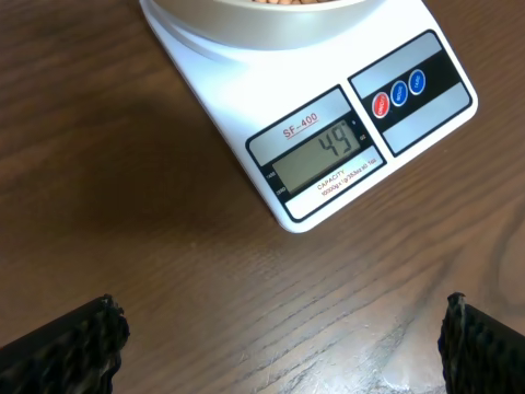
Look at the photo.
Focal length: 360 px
1. To get my fingers lined up with the display seen at (318, 154), which way and how far do I move sideways in cm? Answer in a sentence.
Laterally, the display seen at (318, 154) lies away from the gripper tips by 1.9cm to the right.
2. How far am I from the scale seen at (330, 109), measured at the fingertips in cm? Answer in a sentence.
The gap between the jaw tips and the scale seen at (330, 109) is about 14.4cm.
3. Robot, how far forward along the gripper's axis is the display seen at (318, 154) from your fingertips in cm? Answer in a sentence.
The display seen at (318, 154) lies ahead of the gripper tips, along the gripper axis, by 12.5cm.
4. How big a vertical shift, in the gripper's frame, aims the gripper at the display seen at (318, 154) in cm? Answer in a sentence.
According to the wrist camera, the display seen at (318, 154) sits relative to the claw's center line at 0.4cm up.
